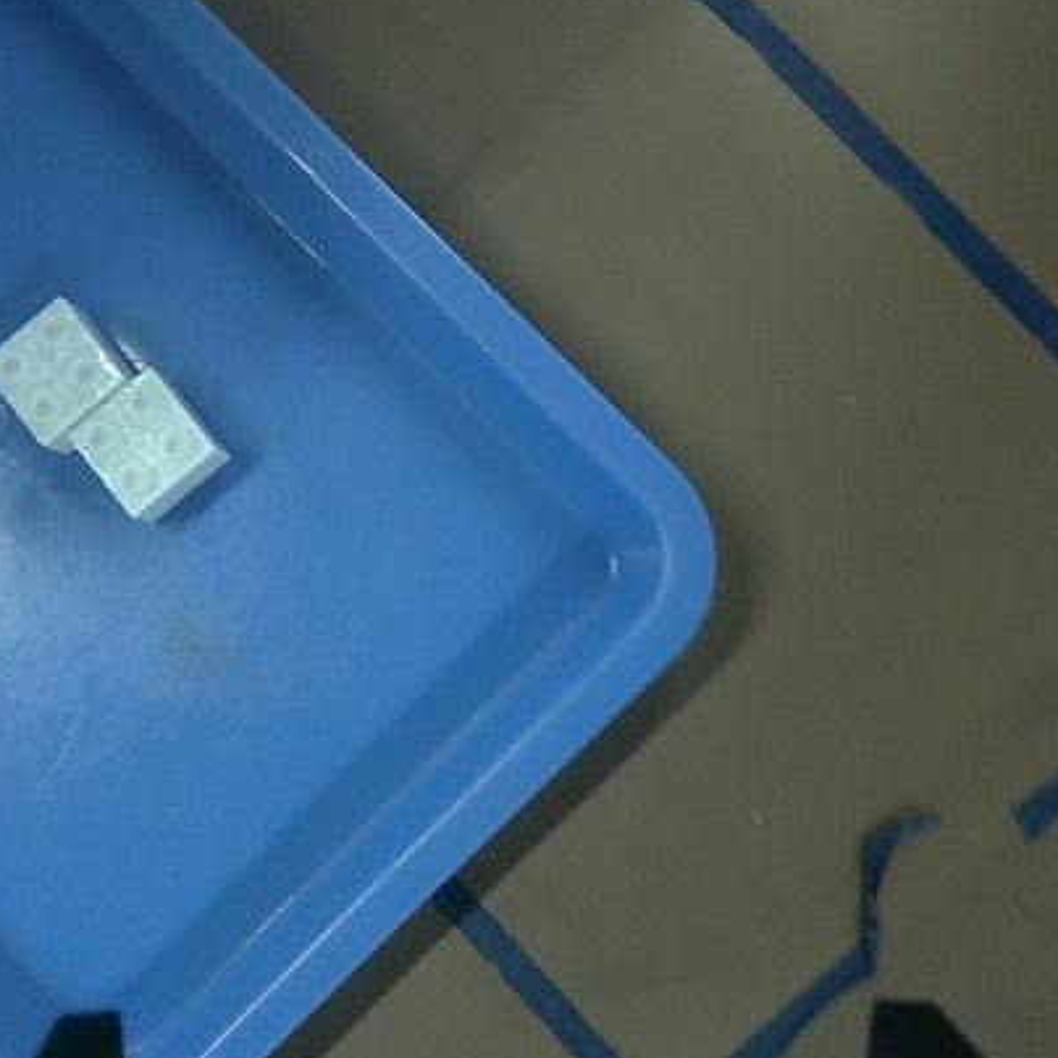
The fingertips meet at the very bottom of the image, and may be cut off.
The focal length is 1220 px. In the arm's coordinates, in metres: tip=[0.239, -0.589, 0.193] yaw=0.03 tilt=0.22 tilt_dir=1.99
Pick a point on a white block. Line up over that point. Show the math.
White block: at (150, 450)
Spot straight below the gripper: (504, 857)
Offset right in the picture ≈ -0.097 m
Offset up in the picture ≈ 0.119 m
Picture right, in the arm's axes = (cos(yaw), sin(yaw)) = (cos(0.03), sin(0.03)) = (1.000, 0.030)
Picture up, in the arm's axes = (-sin(yaw), cos(yaw)) = (-0.030, 1.000)
Move = offset right · picture right + offset up · picture up = -0.097 · (1.000, 0.030) + 0.119 · (-0.030, 1.000) = (-0.101, 0.116) m
New position = tip + move = (0.239, -0.589) + (-0.101, 0.116) = (0.138, -0.473) m
Distance to move = √((-0.101)² + 0.116²) = 0.154 m
Lined up already (within 0.02 m)? 0.154 ≥ 0.02, so no
